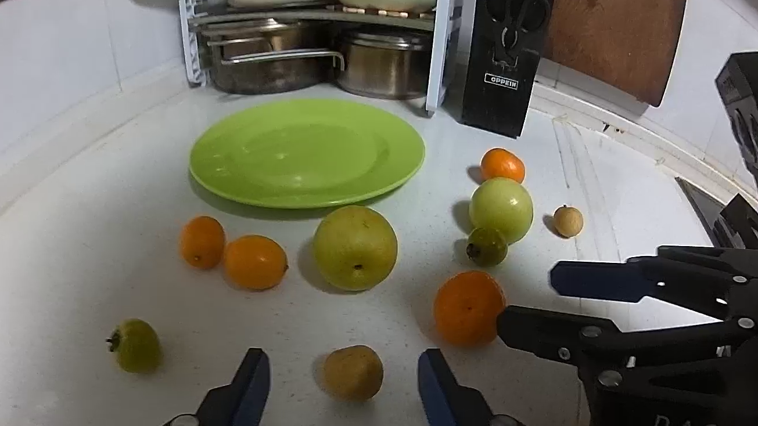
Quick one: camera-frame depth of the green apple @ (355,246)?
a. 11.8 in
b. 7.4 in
b

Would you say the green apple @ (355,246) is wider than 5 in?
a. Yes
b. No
b

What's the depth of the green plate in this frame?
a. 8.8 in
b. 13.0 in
b

